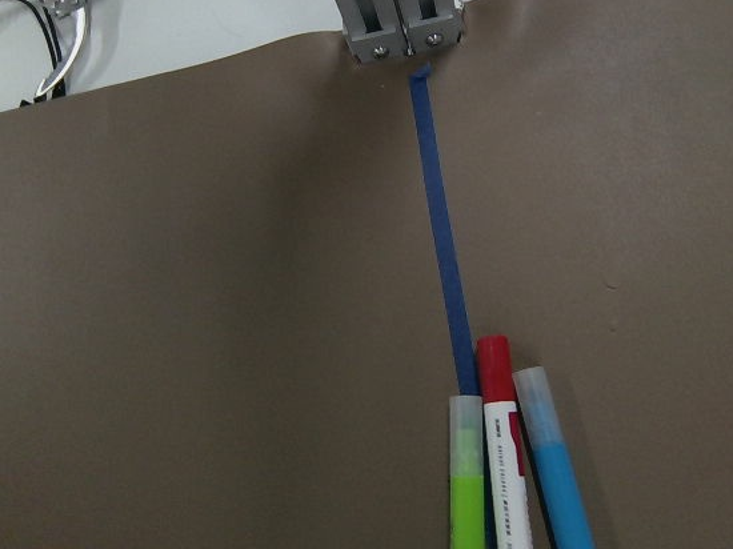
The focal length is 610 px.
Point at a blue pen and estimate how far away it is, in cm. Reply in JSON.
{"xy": [569, 528], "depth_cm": 26.5}
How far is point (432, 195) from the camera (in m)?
0.340
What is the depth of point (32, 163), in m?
0.389
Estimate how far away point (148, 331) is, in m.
0.339
